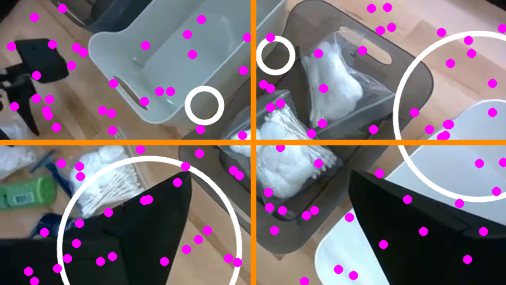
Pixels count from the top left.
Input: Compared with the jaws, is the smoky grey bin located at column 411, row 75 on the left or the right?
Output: It's right for the smoky grey bin located at column 411, row 75.
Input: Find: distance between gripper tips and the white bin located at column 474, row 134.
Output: Around 0.227 m, I'd say.
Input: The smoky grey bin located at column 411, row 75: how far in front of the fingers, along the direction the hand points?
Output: Roughly 0.119 m ahead of the tips.
